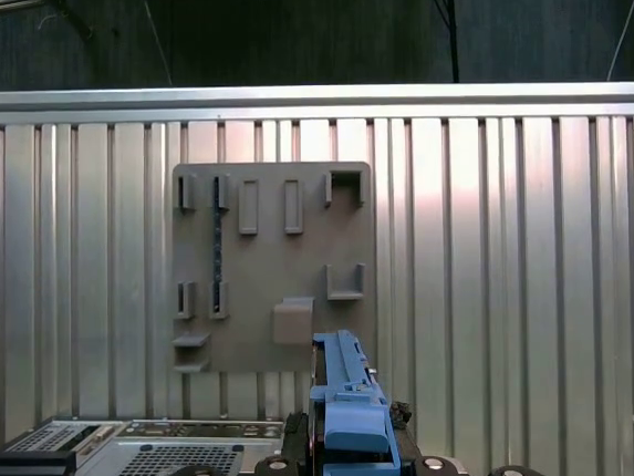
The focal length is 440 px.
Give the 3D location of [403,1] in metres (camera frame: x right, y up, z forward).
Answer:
(0.259, 0.709, 1.321)

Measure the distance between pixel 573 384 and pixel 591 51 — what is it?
1.264m

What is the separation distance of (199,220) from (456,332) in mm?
292

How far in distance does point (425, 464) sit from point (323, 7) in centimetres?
142.5

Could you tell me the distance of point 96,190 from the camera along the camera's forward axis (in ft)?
1.525

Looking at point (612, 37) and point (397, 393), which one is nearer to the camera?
point (397, 393)

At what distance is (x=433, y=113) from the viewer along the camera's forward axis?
468 millimetres

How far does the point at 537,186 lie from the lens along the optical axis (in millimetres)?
462

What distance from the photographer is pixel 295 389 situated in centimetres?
45.5

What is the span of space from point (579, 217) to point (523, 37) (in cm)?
110.0

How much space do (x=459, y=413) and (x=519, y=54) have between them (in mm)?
1228

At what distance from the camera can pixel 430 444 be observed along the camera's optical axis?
451 millimetres

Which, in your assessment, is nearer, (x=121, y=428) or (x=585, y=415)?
(x=121, y=428)

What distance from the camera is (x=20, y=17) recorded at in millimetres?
1325

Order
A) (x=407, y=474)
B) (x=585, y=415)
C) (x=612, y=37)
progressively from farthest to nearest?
(x=612, y=37)
(x=585, y=415)
(x=407, y=474)

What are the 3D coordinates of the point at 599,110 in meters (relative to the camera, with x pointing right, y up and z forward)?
(0.301, 0.136, 0.465)

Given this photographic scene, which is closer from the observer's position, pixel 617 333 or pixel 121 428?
pixel 121 428

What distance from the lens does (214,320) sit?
1.469 ft

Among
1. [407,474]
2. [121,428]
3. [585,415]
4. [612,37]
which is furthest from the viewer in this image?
[612,37]

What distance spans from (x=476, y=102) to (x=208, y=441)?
434mm

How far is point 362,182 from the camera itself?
0.424 metres

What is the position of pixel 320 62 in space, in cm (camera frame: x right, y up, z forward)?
(1.0, 52.1, 131.1)

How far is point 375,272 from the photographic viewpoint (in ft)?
1.508
